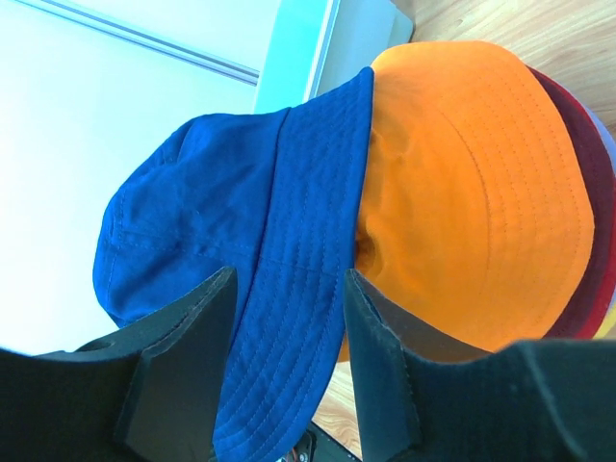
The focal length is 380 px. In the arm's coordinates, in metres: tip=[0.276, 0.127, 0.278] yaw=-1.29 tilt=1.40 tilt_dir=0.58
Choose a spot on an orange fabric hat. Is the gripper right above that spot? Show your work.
Orange fabric hat: at (475, 226)
Spot straight below the gripper: (332, 283)
Error right in the image ≈ 0.024 m
Error up in the image ≈ 0.032 m
Image right, in the arm's axes = (cos(yaw), sin(yaw)) = (cos(-1.29), sin(-1.29)) = (0.277, -0.961)
Image up, in the arm's axes = (-sin(yaw), cos(yaw)) = (0.961, 0.277)
Move = error right × image right + error up × image up = 0.024 × (0.277, -0.961) + 0.032 × (0.961, 0.277) = (0.037, -0.014) m
Target = tip + move = (0.276, 0.127) + (0.037, -0.014) = (0.313, 0.113) m
Distance to move = √(0.037² + (-0.014)²) = 0.040 m
Lined up (within 0.02 m)? 0.040 ≥ 0.02, so no
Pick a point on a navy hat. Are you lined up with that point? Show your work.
Navy hat: at (255, 194)
Spot straight below the gripper: (332, 283)
Error right in the image ≈ -0.024 m
Error up in the image ≈ 0.046 m
Image right, in the arm's axes = (cos(yaw), sin(yaw)) = (cos(-1.29), sin(-1.29)) = (0.277, -0.961)
Image up, in the arm's axes = (-sin(yaw), cos(yaw)) = (0.961, 0.277)
Move = error right × image right + error up × image up = -0.024 × (0.277, -0.961) + 0.046 × (0.961, 0.277) = (0.038, 0.036) m
Target = tip + move = (0.276, 0.127) + (0.038, 0.036) = (0.314, 0.163) m
Distance to move = √(0.038² + 0.036²) = 0.052 m
Lined up (within 0.02 m)? 0.052 ≥ 0.02, so no
